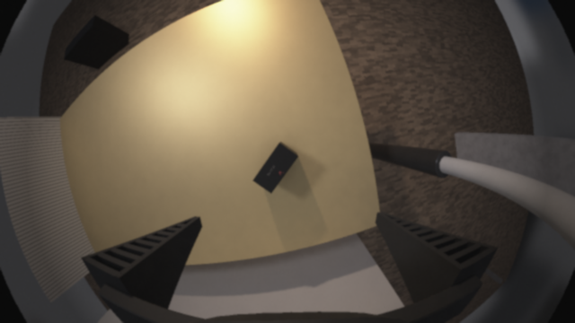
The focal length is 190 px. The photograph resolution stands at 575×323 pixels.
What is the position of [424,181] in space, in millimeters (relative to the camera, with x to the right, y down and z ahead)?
(1198, 177, 1363)

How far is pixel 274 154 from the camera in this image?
0.389 meters

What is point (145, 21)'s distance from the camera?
117.0 cm

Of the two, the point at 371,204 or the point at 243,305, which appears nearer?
the point at 371,204

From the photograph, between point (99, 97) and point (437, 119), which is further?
point (437, 119)

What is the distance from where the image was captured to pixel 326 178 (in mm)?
488

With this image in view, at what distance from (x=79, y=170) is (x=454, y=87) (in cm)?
277.7

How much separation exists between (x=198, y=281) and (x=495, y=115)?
10.686 feet

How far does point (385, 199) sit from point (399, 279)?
40.24 inches

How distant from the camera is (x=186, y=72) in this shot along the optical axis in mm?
451

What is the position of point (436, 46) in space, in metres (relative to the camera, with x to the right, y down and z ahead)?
(1.434, -1.113, 1.198)

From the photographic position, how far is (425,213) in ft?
4.596

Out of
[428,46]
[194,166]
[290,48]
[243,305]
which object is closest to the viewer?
[290,48]

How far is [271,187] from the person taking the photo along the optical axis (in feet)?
1.305

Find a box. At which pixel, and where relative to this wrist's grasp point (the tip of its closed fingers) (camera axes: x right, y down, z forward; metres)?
(276,167), offset (-0.024, -0.020, 0.298)

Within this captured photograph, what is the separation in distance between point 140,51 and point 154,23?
1.455 meters

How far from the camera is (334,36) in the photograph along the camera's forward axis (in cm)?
43.8

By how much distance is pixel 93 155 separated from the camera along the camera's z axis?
0.483 metres
